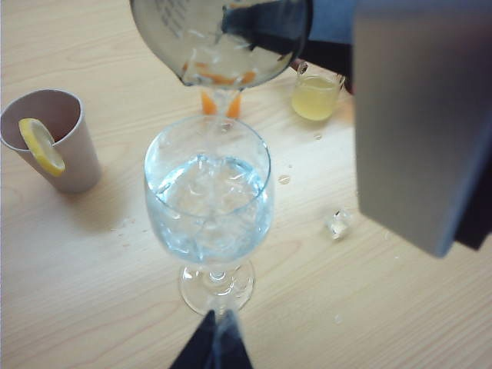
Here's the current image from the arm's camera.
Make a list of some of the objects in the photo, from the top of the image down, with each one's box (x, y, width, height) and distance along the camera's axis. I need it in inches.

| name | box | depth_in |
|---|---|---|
| orange object | [241, 71, 15, 13] | 5.4 |
| beige cup | [0, 89, 101, 104] | 14.0 |
| orange object | [201, 90, 17, 25] | 17.2 |
| orange object | [226, 94, 15, 24] | 17.7 |
| lemon slice | [18, 118, 47, 59] | 11.1 |

